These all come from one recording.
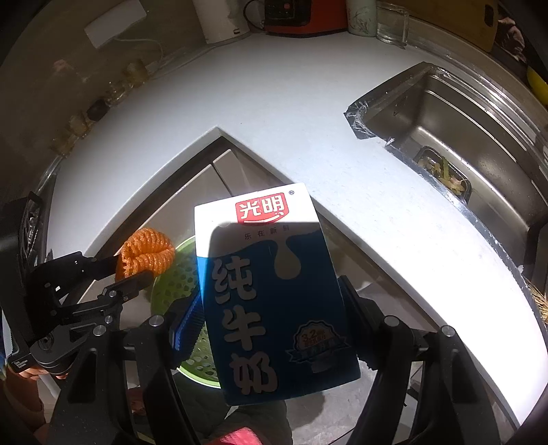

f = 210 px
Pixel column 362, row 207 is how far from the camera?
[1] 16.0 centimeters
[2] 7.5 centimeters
[1]
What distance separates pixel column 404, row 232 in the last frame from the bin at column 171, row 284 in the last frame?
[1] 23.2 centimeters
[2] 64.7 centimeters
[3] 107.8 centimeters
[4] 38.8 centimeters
[4]
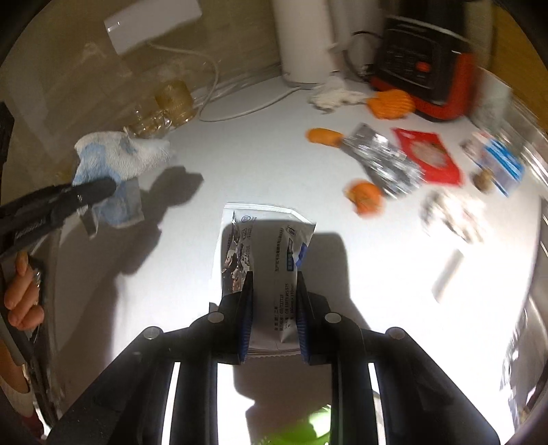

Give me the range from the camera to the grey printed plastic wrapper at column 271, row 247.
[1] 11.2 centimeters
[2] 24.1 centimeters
[1]
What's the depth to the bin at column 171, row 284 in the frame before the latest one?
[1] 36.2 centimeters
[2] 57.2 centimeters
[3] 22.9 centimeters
[1]
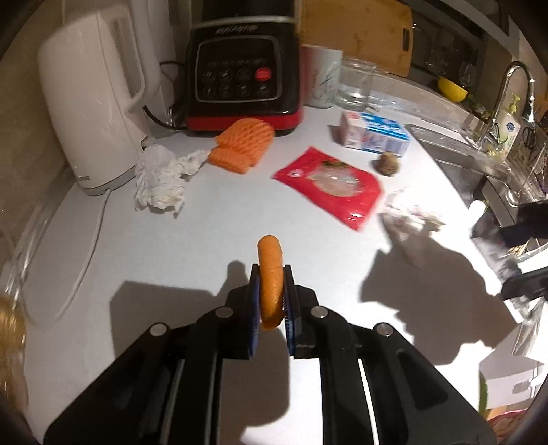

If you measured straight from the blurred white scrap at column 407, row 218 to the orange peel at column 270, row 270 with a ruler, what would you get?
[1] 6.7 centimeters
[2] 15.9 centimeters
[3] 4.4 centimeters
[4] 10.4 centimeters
[2]
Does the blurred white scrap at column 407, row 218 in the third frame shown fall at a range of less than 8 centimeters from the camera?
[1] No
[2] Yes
[1]
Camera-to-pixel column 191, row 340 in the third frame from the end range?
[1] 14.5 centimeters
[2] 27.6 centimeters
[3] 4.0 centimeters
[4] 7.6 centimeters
[4]
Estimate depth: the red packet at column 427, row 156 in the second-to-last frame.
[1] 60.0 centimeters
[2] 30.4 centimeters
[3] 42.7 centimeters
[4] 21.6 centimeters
[4]
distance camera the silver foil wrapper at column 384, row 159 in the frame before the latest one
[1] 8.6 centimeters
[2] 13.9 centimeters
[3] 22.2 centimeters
[3]
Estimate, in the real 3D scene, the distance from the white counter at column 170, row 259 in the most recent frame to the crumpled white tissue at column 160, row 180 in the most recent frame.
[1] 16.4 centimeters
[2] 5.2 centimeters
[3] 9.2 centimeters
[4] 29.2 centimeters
[3]
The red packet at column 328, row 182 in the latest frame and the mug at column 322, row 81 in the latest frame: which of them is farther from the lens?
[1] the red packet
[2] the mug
[2]
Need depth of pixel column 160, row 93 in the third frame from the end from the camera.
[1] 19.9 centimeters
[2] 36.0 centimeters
[2]
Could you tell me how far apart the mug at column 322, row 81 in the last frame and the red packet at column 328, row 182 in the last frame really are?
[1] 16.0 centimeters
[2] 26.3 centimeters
[2]
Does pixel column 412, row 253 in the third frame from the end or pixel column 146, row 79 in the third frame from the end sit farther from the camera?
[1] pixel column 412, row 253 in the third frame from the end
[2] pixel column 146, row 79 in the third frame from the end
[2]
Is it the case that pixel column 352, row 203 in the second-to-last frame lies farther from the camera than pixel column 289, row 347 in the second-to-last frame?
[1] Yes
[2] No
[1]
